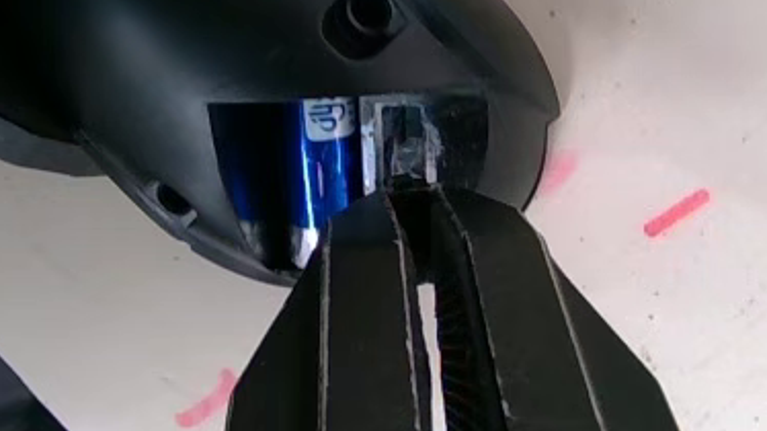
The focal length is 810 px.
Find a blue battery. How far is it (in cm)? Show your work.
Position in the image: (320, 179)
Edges: (290, 183), (359, 183)
Span in the image = 359 − 290 = 69 px
Actual span ≈ 1.1 cm
Distance from the camera = focal length × actual span / span in the image = 810 × 1.1 / 69 = 12.9 cm
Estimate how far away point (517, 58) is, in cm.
11.3
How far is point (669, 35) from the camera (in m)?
0.120
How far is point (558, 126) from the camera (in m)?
0.130
